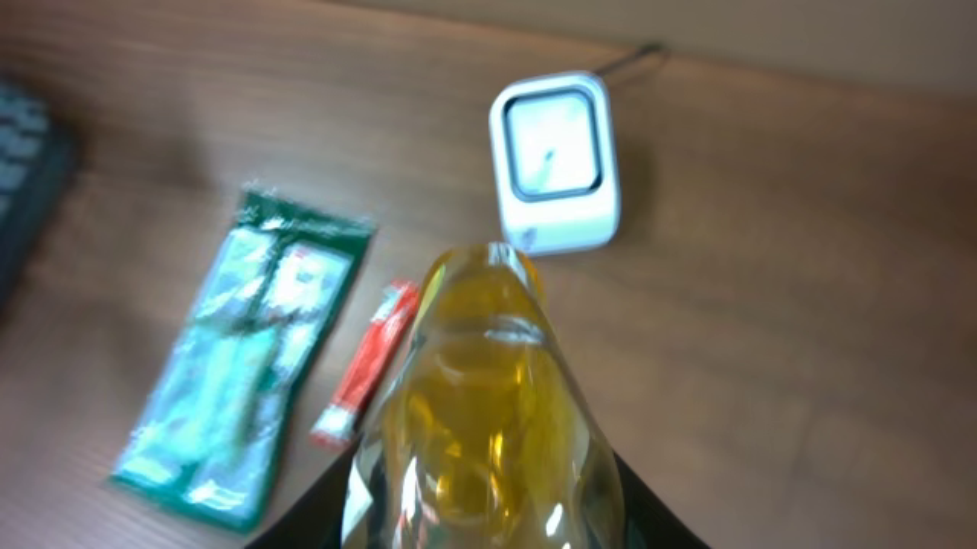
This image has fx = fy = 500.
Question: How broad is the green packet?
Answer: ~11.2 centimeters.

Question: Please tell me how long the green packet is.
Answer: ~28.9 centimeters.

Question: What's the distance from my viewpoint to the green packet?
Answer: ~41.5 centimeters.

